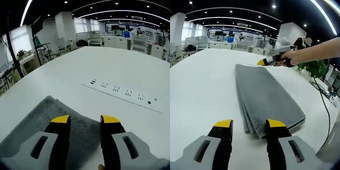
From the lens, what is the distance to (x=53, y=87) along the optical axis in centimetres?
27.0

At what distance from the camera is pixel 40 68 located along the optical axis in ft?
1.583

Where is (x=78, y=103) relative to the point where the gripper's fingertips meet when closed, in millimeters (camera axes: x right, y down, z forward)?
(-26, 0, 71)

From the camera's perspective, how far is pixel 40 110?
0.183 m

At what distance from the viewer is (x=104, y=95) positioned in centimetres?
21.0

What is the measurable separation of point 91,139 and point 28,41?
15.707 feet

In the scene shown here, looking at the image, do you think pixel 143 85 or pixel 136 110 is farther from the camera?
pixel 143 85

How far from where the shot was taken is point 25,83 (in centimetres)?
34.1

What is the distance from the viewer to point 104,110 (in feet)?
0.561

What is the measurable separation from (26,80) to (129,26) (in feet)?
20.292

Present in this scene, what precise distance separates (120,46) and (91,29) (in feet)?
14.773

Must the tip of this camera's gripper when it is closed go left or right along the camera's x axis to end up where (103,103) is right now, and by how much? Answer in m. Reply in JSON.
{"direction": "right", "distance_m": 0.039}

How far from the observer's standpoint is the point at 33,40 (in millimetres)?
1134

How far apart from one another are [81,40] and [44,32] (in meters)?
3.005

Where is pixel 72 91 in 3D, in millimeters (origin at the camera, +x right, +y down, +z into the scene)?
(-40, 21, 243)

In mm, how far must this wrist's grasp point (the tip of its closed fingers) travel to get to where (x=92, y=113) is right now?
46

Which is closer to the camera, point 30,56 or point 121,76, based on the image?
point 121,76

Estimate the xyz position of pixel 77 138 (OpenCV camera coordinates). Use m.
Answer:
(-0.014, 0.107, 0.121)

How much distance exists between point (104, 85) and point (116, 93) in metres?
0.054

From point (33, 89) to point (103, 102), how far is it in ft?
0.973

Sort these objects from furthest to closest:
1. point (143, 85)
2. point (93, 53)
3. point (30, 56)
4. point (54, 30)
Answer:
point (54, 30)
point (30, 56)
point (93, 53)
point (143, 85)

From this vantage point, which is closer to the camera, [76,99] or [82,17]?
[76,99]

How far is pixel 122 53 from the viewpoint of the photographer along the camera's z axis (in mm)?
500

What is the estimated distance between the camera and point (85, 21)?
4.252 metres

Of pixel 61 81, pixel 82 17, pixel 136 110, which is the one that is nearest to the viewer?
pixel 136 110

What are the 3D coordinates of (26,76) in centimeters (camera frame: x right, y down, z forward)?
(-44.2, -6.4, 43.6)

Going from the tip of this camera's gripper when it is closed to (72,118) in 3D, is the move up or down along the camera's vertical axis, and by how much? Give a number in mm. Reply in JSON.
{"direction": "down", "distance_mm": 27}
